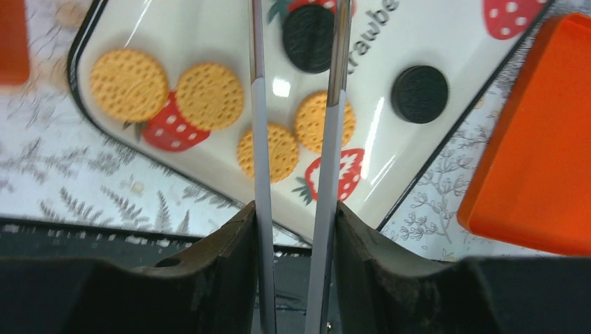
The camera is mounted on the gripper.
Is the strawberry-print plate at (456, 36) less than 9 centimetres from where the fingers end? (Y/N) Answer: N
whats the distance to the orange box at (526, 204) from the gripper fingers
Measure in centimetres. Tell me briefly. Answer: 27.7 centimetres, roughly.
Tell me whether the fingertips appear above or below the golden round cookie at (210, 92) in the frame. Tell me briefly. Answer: The fingertips appear below the golden round cookie at (210, 92) in the frame.
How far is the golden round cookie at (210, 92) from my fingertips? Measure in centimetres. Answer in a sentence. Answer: I'd put it at 11.9 centimetres.
